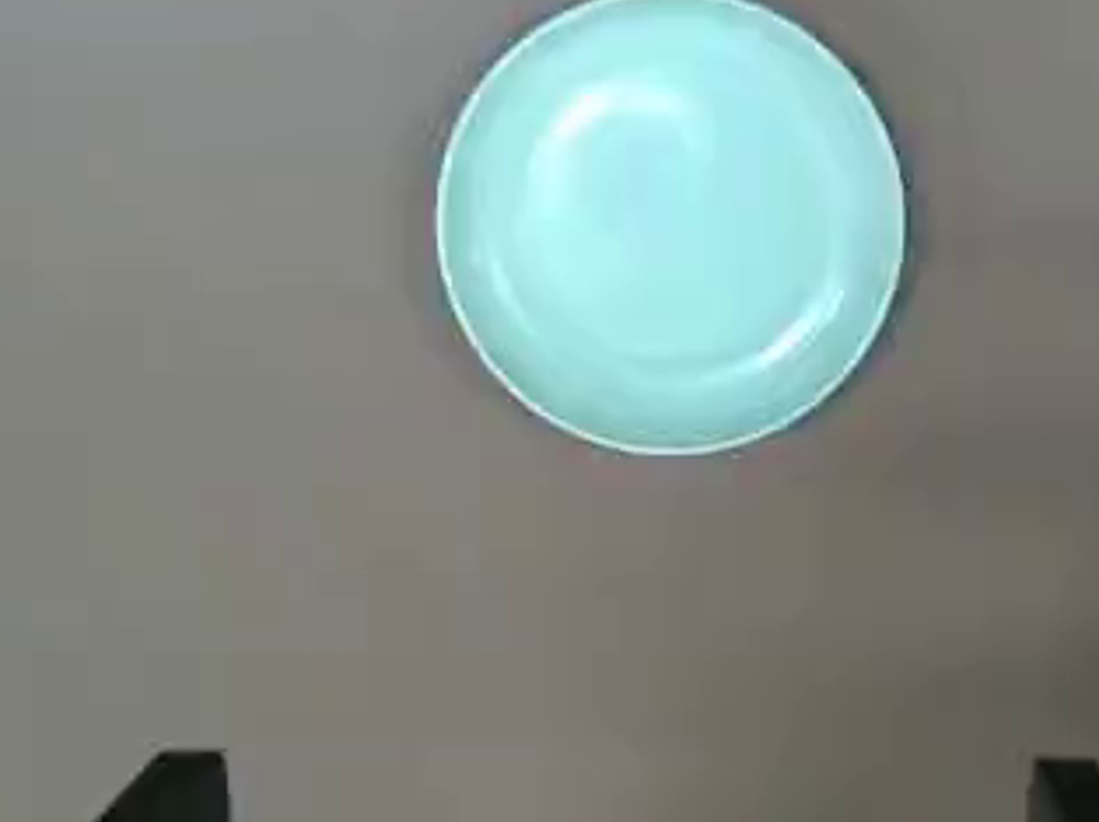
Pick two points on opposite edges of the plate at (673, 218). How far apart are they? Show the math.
Real span ≈ 20.2 cm
Opposite edges: (435, 222), (908, 222)
Apparent span = 908 - 435 = 473 px
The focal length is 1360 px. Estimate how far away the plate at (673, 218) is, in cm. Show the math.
Distance from the camera = focal length · real span / apparent span = 1360 · 20.2 / 473 = 58.1 cm
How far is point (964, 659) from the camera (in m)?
0.64
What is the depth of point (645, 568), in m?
0.63
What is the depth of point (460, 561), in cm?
62.9
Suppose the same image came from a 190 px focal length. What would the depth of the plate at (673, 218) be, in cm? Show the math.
Distance from the camera = focal length · real span / apparent span = 190 · 20.2 / 473 = 8.1 cm
